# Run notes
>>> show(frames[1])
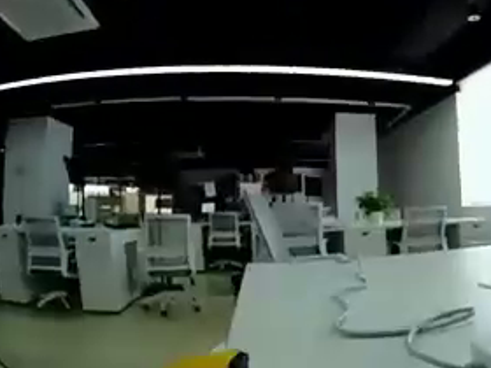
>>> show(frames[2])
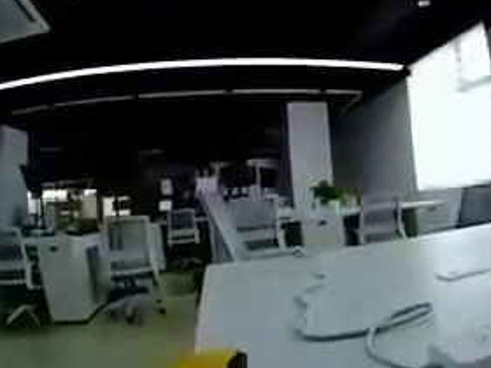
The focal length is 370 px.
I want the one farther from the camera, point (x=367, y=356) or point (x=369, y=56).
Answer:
I think point (x=369, y=56).
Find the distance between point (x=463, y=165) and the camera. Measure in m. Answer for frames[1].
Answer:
It's about 4.26 m away.
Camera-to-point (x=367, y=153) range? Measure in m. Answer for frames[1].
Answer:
The camera is 5.95 m from point (x=367, y=153).
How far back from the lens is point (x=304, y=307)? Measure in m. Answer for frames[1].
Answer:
Around 0.59 m.
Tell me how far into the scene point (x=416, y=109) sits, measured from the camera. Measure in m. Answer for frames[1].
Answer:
It's roughly 5.67 m from the lens.
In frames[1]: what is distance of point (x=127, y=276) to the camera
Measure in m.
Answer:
It's roughly 3.56 m from the lens.
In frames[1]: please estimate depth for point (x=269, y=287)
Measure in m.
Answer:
I'd say 0.77 m.
